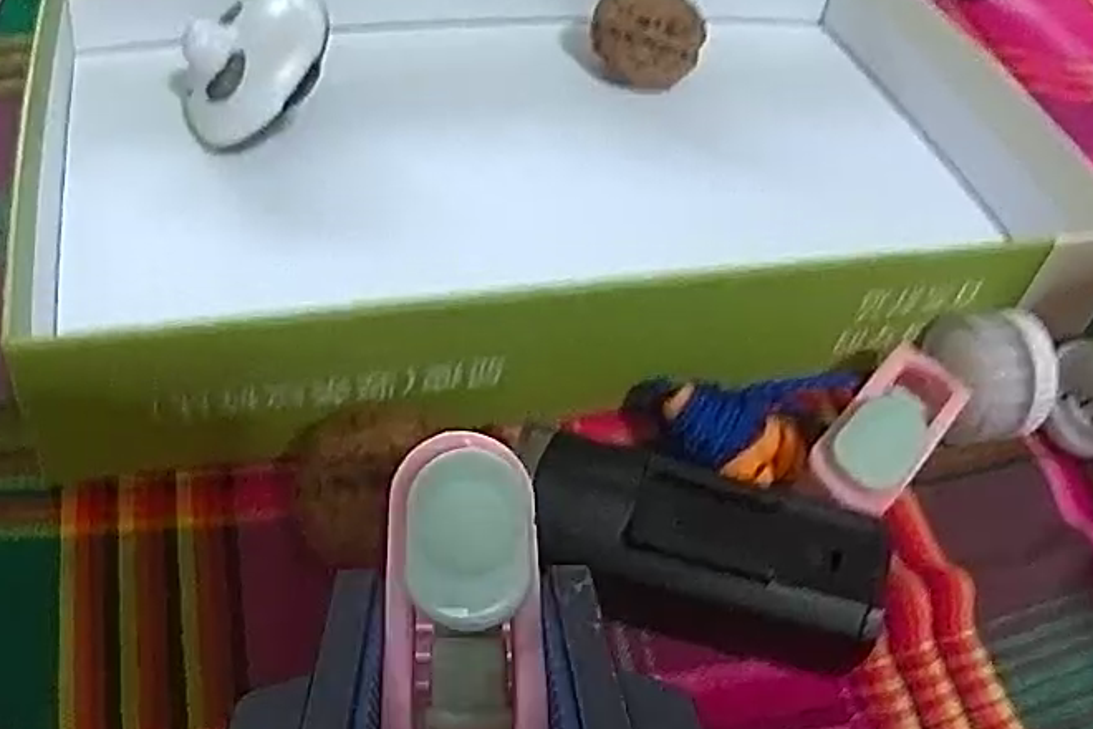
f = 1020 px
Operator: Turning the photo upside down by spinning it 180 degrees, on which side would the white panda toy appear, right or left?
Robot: right
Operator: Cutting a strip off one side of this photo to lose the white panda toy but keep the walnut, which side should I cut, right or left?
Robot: left
